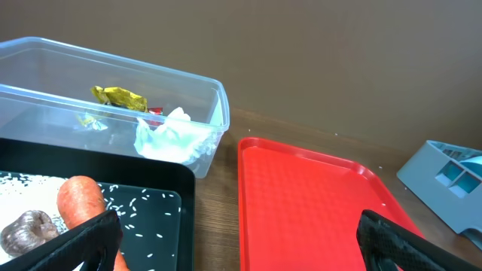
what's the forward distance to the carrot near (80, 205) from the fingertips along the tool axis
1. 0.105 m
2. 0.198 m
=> 1
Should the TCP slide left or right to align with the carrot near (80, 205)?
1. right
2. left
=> 2
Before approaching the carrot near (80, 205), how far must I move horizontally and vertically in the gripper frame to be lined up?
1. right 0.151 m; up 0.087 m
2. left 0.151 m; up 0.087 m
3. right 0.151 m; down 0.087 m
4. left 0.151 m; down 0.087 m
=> 4
